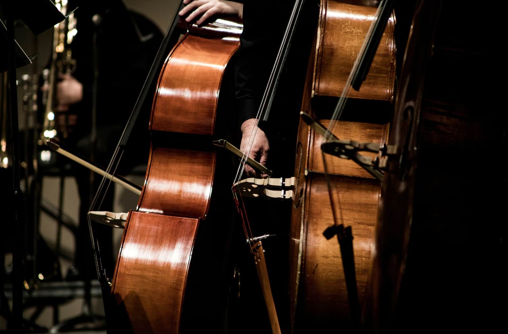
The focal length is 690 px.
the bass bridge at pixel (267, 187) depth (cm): 184
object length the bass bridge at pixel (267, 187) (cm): 16
